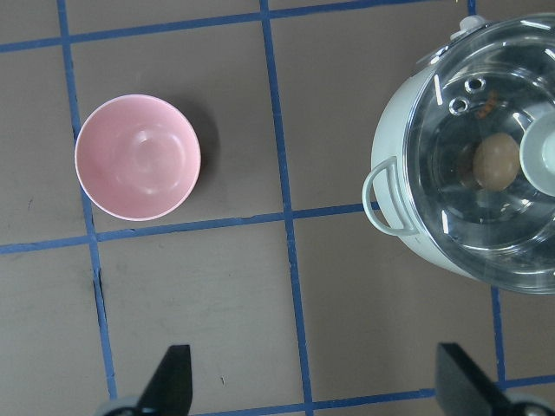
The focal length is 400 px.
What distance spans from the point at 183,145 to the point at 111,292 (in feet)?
0.656

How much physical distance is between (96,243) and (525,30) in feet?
1.635

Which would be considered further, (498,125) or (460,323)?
(460,323)

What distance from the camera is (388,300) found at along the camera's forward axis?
0.483 metres

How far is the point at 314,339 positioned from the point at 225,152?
249 mm

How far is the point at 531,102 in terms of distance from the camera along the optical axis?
0.407 m

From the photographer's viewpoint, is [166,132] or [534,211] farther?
[166,132]

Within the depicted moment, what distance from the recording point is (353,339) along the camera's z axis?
486 mm

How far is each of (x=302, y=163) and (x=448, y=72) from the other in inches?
7.42

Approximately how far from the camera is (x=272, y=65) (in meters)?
0.472

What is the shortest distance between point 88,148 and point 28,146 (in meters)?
0.105

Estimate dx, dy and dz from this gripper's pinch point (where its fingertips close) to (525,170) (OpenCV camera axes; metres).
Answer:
(0.181, -0.088, 0.154)

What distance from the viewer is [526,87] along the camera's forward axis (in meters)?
0.397

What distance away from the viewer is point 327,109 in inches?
18.66

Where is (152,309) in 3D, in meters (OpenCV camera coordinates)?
(-0.157, 0.125, 0.488)

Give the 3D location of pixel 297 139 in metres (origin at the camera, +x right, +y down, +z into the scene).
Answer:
(0.019, -0.081, 0.476)

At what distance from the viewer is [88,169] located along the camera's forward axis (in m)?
0.438

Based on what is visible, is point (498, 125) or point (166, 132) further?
point (166, 132)

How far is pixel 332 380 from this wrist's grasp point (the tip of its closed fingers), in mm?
366

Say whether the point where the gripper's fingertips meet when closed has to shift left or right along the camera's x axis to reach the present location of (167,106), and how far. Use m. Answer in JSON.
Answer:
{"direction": "left", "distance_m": 0.132}

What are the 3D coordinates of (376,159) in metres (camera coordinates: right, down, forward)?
(0.102, -0.051, 0.429)

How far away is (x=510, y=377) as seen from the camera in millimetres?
486

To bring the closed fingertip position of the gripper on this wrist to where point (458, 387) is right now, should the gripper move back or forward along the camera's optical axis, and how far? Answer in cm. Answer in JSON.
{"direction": "back", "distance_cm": 3.3}

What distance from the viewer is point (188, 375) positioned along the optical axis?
0.467 ft

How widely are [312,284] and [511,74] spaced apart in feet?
0.998
